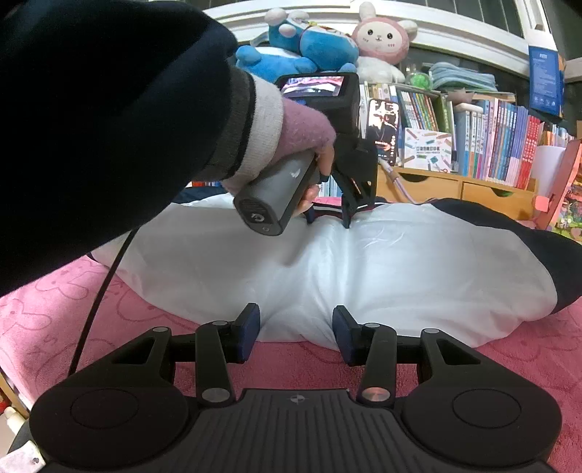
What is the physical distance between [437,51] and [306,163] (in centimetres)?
77.0

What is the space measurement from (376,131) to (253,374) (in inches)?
23.37

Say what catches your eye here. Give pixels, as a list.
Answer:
- pink blanket [536,352]

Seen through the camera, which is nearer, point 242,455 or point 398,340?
point 242,455

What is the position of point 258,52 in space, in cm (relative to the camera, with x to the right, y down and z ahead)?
(-9.1, -45.7, 50.2)

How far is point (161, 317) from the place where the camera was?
164 millimetres

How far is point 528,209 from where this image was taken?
490mm

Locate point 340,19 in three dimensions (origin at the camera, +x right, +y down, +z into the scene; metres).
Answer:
(0.124, -0.681, 0.578)

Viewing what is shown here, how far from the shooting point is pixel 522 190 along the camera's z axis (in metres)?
0.497

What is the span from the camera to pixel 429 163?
53.3 centimetres

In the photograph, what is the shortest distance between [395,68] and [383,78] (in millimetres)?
76

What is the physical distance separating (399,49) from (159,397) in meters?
0.791

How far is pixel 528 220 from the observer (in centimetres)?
49.3

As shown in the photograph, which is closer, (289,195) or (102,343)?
(102,343)

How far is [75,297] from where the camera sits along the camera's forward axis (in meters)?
0.168

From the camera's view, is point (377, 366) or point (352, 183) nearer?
point (377, 366)

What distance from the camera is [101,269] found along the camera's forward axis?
0.713 ft

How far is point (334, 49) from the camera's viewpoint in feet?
1.627
